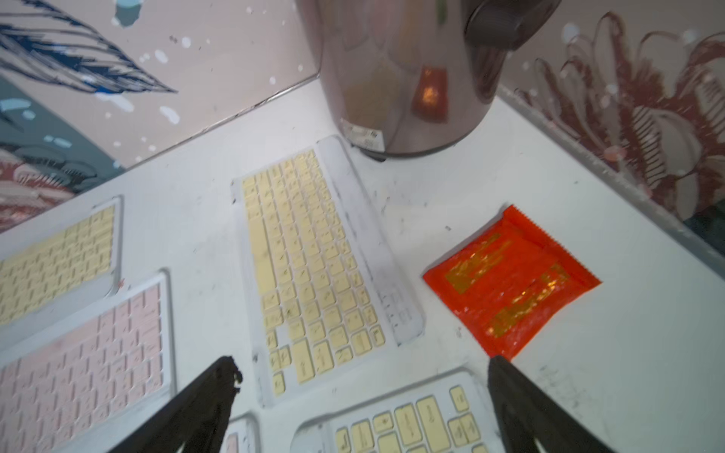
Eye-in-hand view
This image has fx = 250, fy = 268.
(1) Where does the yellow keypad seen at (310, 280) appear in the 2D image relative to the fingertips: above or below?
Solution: The yellow keypad seen at (310, 280) appears above the fingertips in the 2D image.
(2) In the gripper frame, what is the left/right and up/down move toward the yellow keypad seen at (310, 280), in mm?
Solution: You'd move 51 millimetres left and 71 millimetres down.
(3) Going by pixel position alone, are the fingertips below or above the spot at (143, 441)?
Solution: The fingertips appear above the spot at (143, 441) in the picture.
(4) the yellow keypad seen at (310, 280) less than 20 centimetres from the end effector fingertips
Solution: Yes.
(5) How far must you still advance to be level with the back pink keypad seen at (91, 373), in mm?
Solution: It's 97 millimetres.
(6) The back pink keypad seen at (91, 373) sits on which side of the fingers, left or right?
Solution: My answer: left.
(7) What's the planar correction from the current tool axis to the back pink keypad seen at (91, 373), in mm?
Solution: Go 265 millimetres left and 146 millimetres down.
